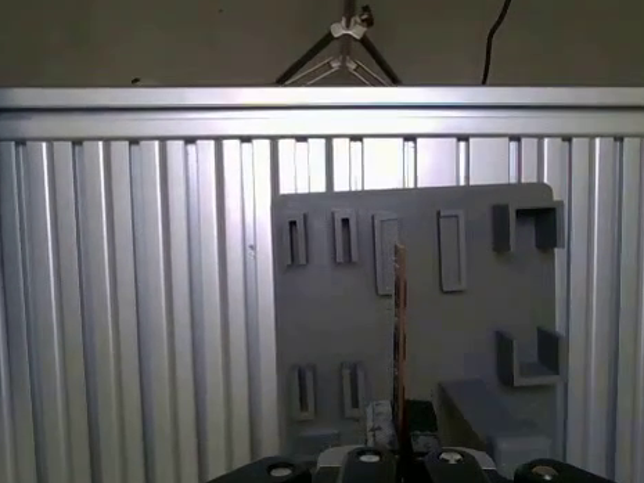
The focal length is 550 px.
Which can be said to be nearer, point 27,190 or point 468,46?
point 27,190

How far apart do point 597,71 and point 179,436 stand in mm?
1153

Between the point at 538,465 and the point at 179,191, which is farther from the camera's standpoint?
the point at 179,191

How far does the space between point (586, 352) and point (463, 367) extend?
0.10m

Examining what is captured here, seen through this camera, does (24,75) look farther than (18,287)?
Yes

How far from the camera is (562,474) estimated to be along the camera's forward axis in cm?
11.0

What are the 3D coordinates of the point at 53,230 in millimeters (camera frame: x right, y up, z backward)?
(-193, 8, -405)

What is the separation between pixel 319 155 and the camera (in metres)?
0.40

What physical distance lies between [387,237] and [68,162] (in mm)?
233

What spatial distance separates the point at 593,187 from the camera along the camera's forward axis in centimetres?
40.4

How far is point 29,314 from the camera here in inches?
16.04

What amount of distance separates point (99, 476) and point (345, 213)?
0.887 ft

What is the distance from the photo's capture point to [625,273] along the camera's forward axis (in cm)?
40.3

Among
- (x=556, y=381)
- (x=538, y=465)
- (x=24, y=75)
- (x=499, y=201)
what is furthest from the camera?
(x=24, y=75)

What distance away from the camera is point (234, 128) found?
400mm

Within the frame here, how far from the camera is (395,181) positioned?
0.40 m

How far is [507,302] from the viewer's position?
39.7 centimetres

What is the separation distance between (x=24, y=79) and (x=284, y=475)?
126.5 centimetres

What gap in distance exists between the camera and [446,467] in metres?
0.11

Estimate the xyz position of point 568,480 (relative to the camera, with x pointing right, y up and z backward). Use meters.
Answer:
(0.051, -0.049, -0.107)

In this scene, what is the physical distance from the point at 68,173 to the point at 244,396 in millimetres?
204

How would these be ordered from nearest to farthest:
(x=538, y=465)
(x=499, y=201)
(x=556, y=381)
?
(x=538, y=465)
(x=556, y=381)
(x=499, y=201)

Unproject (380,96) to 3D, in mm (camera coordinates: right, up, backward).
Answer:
(43, 105, -399)
